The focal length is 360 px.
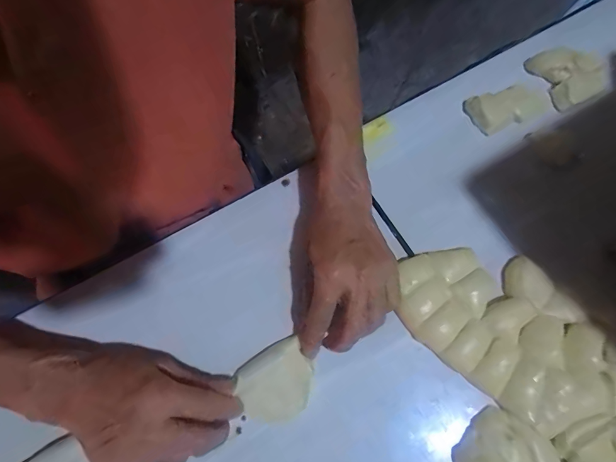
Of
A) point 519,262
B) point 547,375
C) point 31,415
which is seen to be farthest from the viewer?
point 519,262

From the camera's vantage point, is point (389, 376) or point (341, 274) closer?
point (341, 274)

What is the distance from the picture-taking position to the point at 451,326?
334 millimetres

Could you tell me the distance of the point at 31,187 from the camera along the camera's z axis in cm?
36.0

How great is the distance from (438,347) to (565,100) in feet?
1.054

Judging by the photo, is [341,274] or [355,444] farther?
[355,444]

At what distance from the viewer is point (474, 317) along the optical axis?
0.333m

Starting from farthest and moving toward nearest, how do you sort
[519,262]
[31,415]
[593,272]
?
[593,272] > [519,262] > [31,415]

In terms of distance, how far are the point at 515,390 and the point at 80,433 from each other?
1.142 ft

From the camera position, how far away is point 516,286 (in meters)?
0.343

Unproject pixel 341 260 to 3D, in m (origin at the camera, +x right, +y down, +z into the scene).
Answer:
(0.027, 0.024, 0.291)

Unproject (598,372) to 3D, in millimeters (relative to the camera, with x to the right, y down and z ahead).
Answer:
(248, 121, 307)

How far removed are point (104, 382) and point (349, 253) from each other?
208 millimetres

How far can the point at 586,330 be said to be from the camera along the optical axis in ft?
1.050

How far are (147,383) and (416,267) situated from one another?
0.252 meters

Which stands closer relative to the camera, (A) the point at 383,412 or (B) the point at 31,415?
(B) the point at 31,415

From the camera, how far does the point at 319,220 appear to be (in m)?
0.322

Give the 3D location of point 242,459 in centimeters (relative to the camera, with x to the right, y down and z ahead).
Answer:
(-7.1, 24.8, 39.2)

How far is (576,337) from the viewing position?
1.044 feet

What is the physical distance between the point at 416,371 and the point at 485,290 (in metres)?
0.116

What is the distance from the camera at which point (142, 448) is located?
0.836ft

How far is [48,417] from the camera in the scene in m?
0.270

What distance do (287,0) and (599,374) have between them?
0.413 m
